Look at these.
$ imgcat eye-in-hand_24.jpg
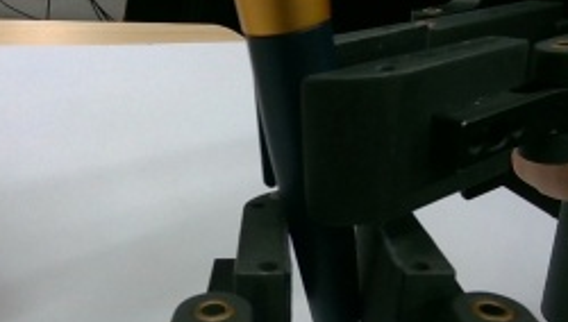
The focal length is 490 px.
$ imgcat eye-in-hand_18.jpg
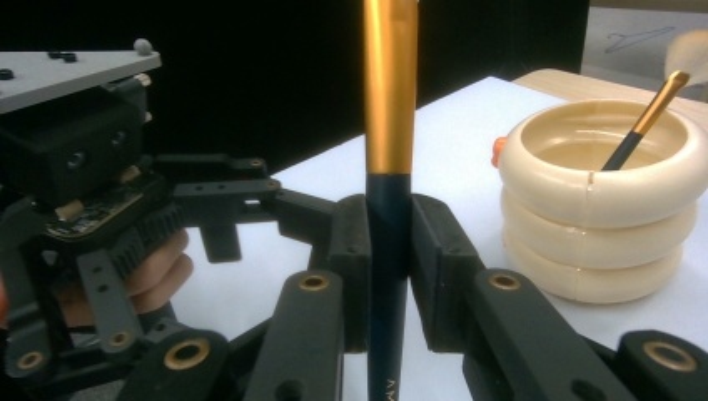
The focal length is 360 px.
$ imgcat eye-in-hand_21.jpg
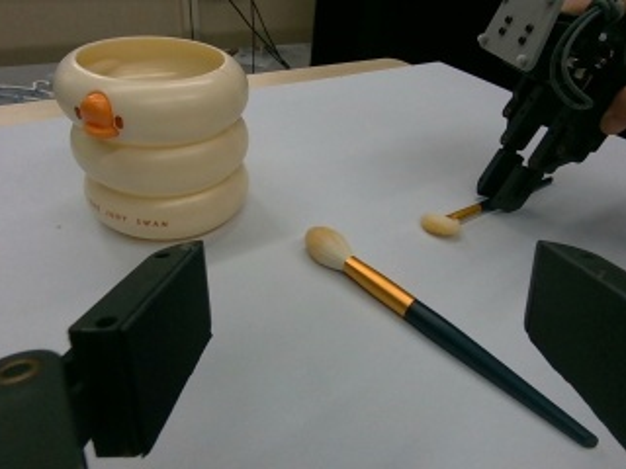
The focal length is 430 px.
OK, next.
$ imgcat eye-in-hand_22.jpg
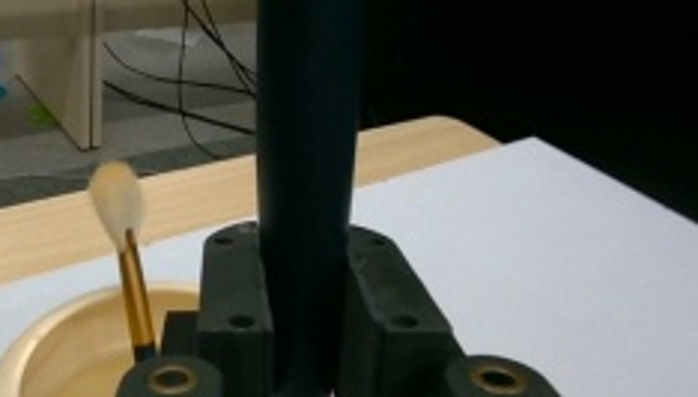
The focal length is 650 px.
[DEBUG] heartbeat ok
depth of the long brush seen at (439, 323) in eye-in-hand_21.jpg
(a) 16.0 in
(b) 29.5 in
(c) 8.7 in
c

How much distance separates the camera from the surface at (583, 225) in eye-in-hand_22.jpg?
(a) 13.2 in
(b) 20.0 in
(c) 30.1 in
b

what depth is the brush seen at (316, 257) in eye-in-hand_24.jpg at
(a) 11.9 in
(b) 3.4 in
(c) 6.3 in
b

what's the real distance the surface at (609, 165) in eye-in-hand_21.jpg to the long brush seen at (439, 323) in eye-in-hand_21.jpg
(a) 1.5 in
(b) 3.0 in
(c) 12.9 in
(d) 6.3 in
c

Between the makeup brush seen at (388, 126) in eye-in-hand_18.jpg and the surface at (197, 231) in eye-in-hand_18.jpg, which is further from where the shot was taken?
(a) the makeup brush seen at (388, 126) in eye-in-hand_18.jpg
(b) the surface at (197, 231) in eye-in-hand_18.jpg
b

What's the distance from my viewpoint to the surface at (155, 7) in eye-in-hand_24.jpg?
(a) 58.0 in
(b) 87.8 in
a

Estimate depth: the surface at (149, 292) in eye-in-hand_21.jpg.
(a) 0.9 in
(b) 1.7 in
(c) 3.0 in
c

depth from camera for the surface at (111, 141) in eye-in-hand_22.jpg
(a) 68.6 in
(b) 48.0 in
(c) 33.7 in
a

